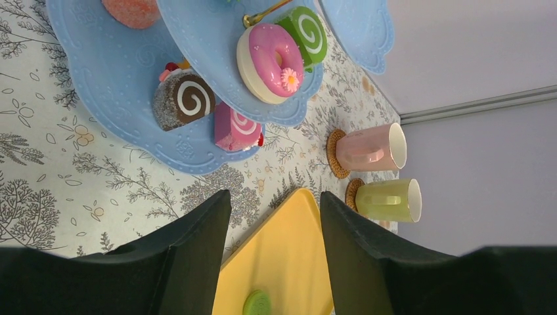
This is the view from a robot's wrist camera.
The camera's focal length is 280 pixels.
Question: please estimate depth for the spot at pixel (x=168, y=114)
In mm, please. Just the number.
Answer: 269

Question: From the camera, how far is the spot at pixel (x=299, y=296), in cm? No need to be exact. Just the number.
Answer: 43

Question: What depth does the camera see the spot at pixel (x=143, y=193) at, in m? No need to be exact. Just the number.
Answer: 0.28

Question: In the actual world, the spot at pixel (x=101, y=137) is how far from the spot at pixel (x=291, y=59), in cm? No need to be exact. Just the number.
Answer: 18

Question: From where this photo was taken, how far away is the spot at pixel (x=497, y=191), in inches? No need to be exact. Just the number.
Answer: 28

